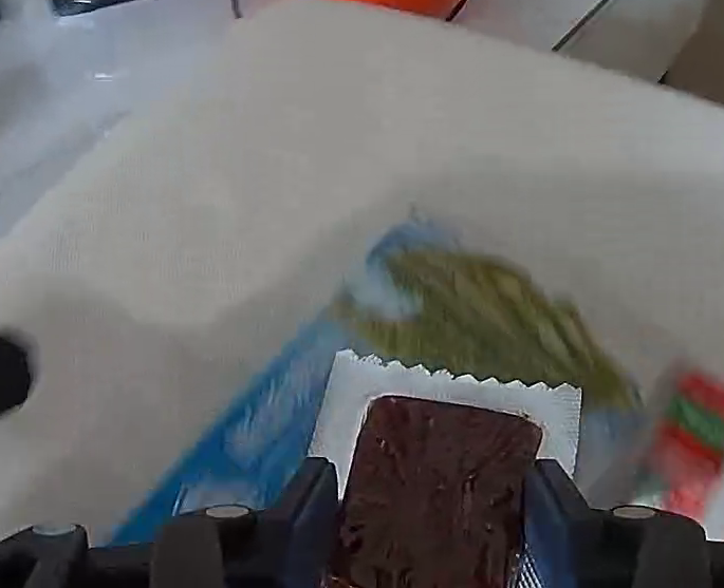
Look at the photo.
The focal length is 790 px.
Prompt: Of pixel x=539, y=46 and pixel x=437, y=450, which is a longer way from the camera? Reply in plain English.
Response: Probably pixel x=539, y=46.

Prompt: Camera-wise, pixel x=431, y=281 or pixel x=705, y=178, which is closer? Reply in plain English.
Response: Pixel x=431, y=281, I think.

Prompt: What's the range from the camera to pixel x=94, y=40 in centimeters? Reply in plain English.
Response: Approximately 52.2 cm.

